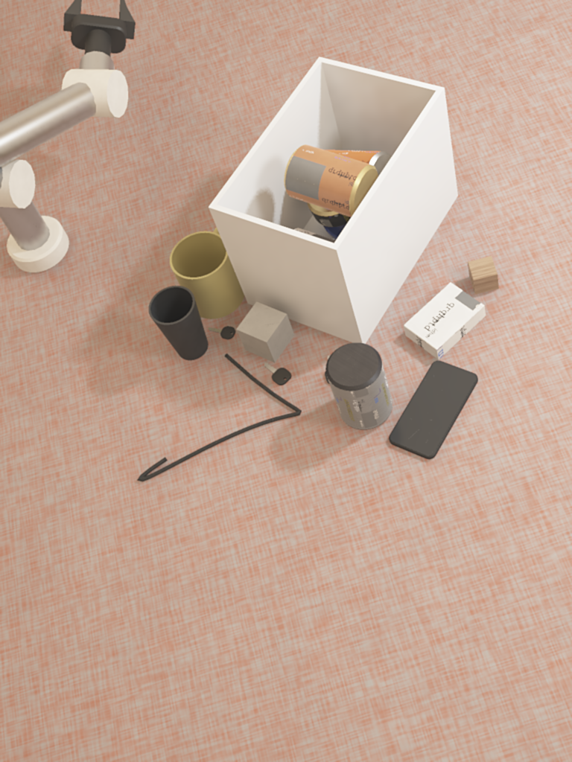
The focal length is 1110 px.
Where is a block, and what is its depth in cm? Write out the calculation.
Pixel: (482, 274)
Edge pixels: (479, 259), (487, 291)
Size in the image = √((487 - 479)² + (291 - 259)²) = 33 px
True size ≈ 4.8 cm
Depth = focal length × true size / size in the image = 1110 × 4.8 / 33 = 161.5 cm
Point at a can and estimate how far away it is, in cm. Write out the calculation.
Pixel: (328, 179)
Edge pixels: (286, 166), (367, 193)
Size in the image = √((367 - 286)² + (193 - 166)²) = 85 px
True size ≈ 11.6 cm
Depth = focal length × true size / size in the image = 1110 × 11.6 / 85 = 151.5 cm
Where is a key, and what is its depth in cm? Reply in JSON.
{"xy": [225, 332], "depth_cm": 164.1}
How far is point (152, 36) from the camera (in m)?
2.05
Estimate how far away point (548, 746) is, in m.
1.24
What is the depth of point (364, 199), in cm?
143.2
